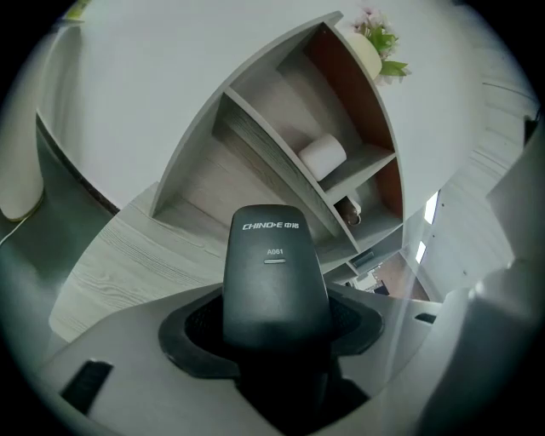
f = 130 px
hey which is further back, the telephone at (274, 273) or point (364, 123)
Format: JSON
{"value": "point (364, 123)"}
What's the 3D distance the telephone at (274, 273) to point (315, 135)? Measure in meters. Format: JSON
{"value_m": 0.363}
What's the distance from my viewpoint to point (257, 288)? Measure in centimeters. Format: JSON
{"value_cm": 6.6}
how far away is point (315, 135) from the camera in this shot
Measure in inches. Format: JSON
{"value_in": 11.9}
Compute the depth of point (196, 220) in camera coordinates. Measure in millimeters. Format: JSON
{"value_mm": 377}
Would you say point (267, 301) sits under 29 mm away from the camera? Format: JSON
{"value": false}
